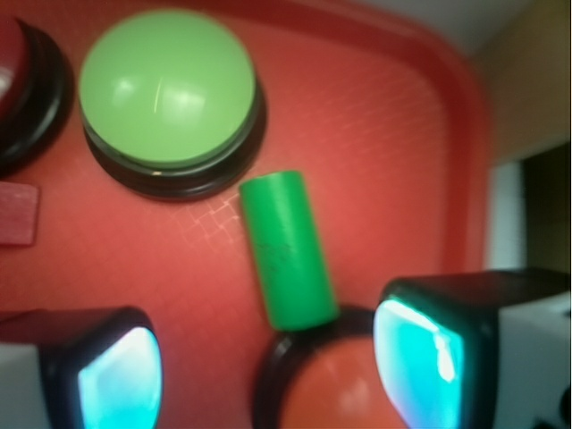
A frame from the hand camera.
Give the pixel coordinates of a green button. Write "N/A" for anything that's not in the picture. column 167, row 90
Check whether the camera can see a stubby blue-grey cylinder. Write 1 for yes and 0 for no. 0
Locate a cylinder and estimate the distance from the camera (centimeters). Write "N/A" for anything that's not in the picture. column 288, row 250, 12 centimeters
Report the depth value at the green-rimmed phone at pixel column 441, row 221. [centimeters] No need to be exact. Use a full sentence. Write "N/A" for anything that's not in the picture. N/A
